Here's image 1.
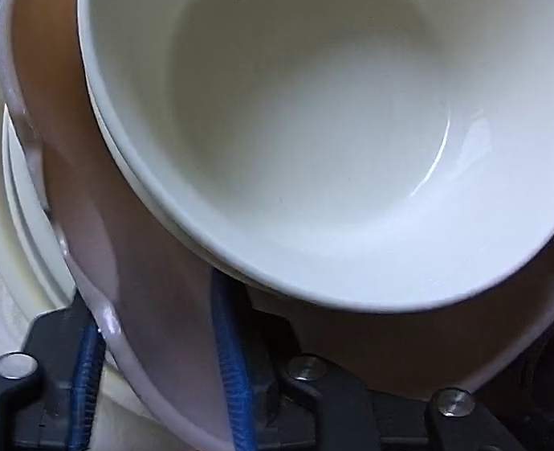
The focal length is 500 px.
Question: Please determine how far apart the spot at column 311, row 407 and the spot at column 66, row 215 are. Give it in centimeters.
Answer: 5.5 cm

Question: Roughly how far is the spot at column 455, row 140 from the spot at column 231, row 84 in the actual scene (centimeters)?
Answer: 5.7 cm

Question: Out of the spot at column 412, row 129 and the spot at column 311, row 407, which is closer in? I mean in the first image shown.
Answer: the spot at column 311, row 407

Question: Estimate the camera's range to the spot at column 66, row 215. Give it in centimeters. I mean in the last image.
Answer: 8.4 cm

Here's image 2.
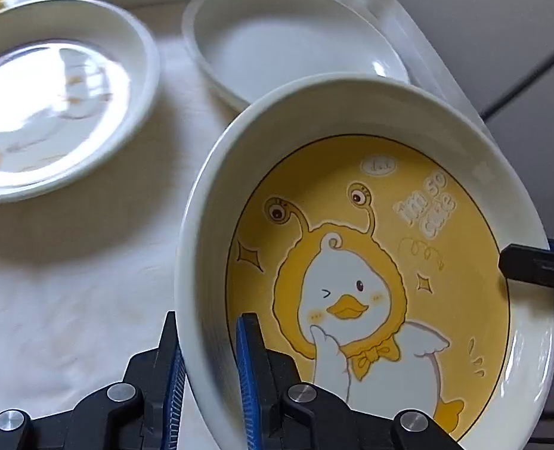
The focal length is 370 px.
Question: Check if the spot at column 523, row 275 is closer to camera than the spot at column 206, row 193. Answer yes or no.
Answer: no

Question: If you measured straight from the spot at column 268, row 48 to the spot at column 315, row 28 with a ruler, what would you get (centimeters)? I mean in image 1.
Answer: 1.3 cm

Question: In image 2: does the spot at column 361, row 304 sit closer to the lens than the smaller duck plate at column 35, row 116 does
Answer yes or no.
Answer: yes

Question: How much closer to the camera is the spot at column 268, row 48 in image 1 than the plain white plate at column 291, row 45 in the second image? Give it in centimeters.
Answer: 15.2 cm

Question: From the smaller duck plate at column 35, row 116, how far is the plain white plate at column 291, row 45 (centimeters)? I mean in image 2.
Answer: 19.3 cm

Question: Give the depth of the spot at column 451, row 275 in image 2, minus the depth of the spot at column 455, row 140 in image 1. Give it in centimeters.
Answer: 4.9 cm

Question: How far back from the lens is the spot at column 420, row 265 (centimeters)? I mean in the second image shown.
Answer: 16.1 cm

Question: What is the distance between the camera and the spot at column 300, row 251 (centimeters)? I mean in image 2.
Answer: 14.4 cm

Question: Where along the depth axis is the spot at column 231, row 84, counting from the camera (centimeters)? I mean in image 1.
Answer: 10.9 cm

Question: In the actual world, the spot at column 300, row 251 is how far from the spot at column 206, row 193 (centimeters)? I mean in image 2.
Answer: 5.0 cm

